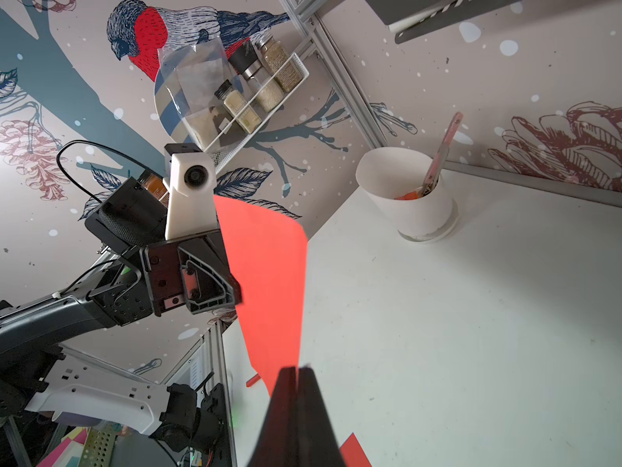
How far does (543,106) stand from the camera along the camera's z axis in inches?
16.52

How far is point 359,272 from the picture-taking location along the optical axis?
0.59 m

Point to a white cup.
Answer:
(411, 198)

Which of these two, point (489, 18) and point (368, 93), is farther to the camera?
point (368, 93)

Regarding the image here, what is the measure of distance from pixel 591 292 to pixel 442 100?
1.286 ft

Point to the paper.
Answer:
(269,283)

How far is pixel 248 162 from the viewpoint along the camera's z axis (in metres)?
0.72

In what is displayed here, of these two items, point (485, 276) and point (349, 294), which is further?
point (349, 294)

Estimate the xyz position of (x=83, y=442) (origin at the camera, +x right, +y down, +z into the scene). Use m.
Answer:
(-0.657, 0.562, 0.718)

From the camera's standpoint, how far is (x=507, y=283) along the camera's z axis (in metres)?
0.41

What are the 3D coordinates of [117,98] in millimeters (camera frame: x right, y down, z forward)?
(-441, -286, 564)

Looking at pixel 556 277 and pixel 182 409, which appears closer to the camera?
pixel 556 277

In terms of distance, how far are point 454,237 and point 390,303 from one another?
0.529ft

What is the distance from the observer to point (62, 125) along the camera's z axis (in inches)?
21.24

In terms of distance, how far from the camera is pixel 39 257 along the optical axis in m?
0.60

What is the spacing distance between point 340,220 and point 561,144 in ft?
1.48

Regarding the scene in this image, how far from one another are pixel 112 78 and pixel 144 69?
0.07m

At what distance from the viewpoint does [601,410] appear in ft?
0.94

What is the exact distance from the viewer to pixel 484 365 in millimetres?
365
